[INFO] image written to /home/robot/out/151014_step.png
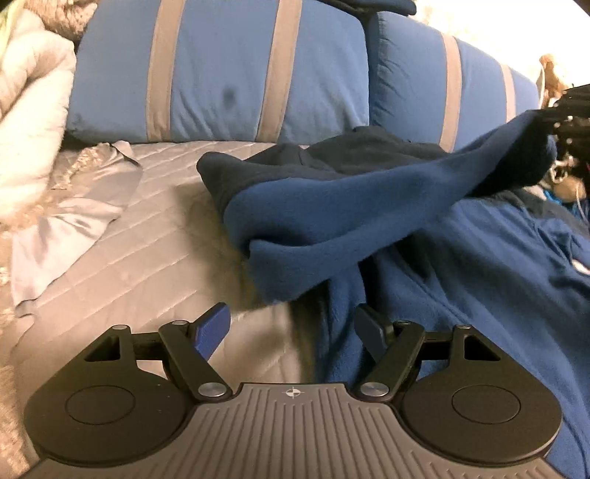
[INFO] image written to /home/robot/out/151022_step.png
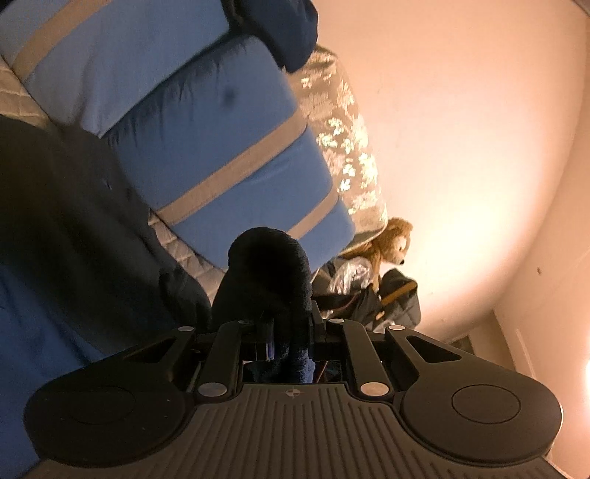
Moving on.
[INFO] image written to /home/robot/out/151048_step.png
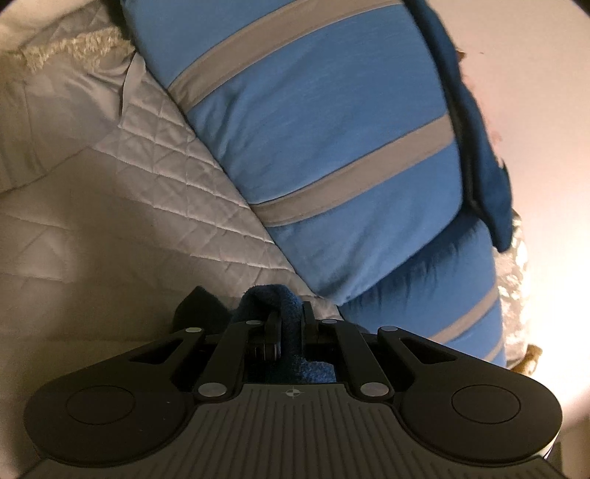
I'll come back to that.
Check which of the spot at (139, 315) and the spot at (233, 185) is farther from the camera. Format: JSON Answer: {"value": "spot at (233, 185)"}
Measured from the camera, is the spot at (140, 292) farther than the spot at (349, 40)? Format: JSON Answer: {"value": false}
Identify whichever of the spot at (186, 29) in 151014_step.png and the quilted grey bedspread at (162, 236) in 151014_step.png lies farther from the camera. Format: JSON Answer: {"value": "spot at (186, 29) in 151014_step.png"}
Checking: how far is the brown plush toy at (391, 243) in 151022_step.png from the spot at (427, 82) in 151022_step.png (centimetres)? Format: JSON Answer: {"value_cm": 57.8}
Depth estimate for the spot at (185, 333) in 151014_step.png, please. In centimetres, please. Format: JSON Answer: {"value_cm": 9.0}
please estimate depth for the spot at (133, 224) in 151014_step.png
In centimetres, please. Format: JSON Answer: {"value_cm": 25.2}
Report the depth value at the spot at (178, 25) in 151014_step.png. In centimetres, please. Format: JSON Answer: {"value_cm": 30.5}
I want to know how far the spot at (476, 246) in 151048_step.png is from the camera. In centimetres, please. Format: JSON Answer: {"value_cm": 39.6}
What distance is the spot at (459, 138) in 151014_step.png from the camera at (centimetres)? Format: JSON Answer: {"value_cm": 49.4}
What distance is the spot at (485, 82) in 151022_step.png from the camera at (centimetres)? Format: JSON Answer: {"value_cm": 66.2}
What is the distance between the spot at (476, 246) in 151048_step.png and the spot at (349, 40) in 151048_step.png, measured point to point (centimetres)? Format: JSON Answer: {"value_cm": 38.2}
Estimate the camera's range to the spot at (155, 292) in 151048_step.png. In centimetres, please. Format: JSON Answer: {"value_cm": 20.2}
